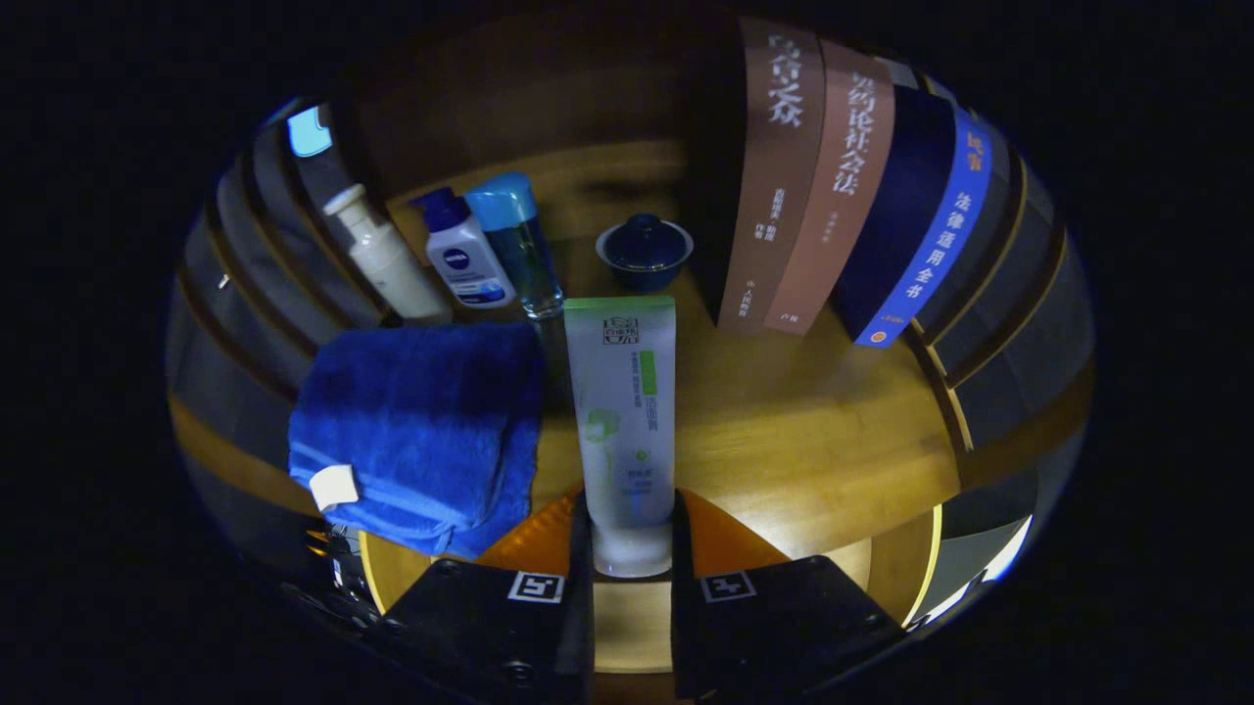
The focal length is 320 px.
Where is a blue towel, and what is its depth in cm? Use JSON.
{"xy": [419, 399], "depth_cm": 15.4}
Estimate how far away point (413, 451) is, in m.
0.137
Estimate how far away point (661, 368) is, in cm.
10.2
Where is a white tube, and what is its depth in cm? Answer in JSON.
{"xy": [620, 329], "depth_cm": 10.0}
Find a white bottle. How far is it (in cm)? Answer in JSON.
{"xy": [458, 253], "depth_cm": 20.9}
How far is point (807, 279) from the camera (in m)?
0.182
